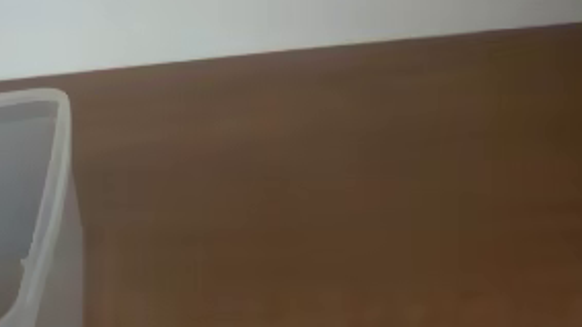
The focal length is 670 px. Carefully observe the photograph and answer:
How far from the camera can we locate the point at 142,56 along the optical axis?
609 mm

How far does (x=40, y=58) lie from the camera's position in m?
0.598

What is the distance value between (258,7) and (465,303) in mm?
346

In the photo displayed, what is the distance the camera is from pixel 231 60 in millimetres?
609

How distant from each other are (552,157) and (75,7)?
0.405 metres

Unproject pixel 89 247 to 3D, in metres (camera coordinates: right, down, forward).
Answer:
(-0.121, 0.050, 0.389)

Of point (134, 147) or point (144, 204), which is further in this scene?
point (134, 147)

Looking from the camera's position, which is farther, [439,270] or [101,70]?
[101,70]

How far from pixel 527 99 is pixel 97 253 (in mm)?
334

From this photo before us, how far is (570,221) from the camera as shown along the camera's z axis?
398mm

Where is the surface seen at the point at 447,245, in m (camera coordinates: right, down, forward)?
(0.084, 0.045, 0.382)

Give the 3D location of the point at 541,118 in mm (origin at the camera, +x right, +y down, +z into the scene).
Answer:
(175, -33, 496)

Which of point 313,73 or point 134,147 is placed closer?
point 134,147

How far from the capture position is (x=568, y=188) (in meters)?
0.425

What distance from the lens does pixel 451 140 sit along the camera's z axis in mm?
476

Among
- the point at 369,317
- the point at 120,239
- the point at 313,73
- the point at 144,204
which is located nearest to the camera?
the point at 369,317

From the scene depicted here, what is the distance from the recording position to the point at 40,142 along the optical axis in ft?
1.140

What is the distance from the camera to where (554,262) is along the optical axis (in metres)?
0.369

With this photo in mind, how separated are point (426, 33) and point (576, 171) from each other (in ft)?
0.767

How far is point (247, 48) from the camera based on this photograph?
2.022 ft

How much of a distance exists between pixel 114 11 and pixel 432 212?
34.1 centimetres

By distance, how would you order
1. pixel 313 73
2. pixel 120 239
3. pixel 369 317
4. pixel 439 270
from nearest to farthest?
pixel 369 317, pixel 439 270, pixel 120 239, pixel 313 73

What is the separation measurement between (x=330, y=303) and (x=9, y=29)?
410mm
